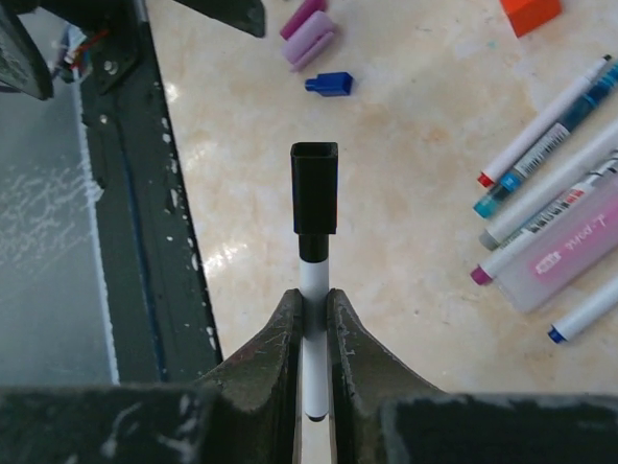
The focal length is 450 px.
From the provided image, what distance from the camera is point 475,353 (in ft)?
0.776

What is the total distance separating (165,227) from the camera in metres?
0.402

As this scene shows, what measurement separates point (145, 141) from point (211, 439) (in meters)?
0.444

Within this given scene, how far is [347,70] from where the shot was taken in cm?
31.5

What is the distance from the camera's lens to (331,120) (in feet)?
1.038

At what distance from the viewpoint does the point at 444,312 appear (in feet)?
0.819

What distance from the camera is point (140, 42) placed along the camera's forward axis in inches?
18.27

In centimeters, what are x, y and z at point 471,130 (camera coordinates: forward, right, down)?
(25.7, 9.4, -5.9)

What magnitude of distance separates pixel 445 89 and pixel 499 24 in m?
0.046

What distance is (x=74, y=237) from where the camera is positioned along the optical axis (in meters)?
0.475

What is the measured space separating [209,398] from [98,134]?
503mm

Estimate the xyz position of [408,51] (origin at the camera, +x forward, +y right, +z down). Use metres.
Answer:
(0.289, 0.064, -0.116)

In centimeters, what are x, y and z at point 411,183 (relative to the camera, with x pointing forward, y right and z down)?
(27.4, 6.3, -3.0)

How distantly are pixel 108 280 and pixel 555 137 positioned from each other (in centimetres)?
38.8

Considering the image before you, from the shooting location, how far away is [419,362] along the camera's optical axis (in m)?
0.254

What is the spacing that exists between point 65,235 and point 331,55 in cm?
34.3

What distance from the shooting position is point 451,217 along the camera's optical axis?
0.256 metres

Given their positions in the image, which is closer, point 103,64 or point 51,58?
point 103,64

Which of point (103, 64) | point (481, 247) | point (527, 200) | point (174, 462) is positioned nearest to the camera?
point (174, 462)

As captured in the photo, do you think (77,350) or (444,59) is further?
(77,350)

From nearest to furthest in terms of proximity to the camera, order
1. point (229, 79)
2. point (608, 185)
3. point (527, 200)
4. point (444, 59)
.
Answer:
point (608, 185)
point (527, 200)
point (444, 59)
point (229, 79)

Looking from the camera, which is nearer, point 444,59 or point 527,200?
point 527,200

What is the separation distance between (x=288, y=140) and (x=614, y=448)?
0.318m
